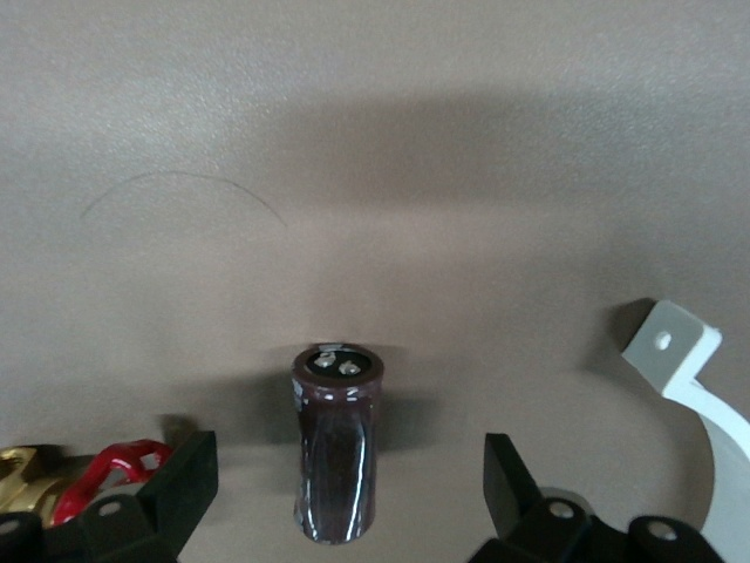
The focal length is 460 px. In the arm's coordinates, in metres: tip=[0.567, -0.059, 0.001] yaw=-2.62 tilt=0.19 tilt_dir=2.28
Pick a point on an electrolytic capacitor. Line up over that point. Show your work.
Electrolytic capacitor: pixel (338, 446)
Going straight down, the gripper lands at: (350, 458)
Error right in the picture ≈ -0.003 m
Error up in the picture ≈ 0.018 m
Picture right, in the arm's axes = (cos(yaw), sin(yaw)) = (cos(-2.62), sin(-2.62)) = (-0.867, -0.498)
Picture up, in the arm's axes = (-sin(yaw), cos(yaw)) = (0.498, -0.867)
Move = error right × picture right + error up × picture up = -0.003 × (-0.867, -0.498) + 0.018 × (0.498, -0.867) = (0.012, -0.014) m
New position = tip + move = (0.567, -0.059) + (0.012, -0.014) = (0.579, -0.073) m
Length of the move = √(0.012² + (-0.014)²) = 0.018 m
Lined up to begin with (within 0.02 m)? 0.018 < 0.02, so yes
